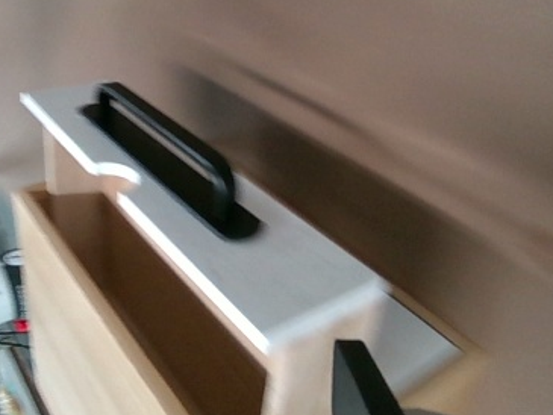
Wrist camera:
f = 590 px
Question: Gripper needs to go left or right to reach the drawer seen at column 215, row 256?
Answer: right

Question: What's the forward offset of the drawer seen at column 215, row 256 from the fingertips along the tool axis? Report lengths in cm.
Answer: 13.1 centimetres

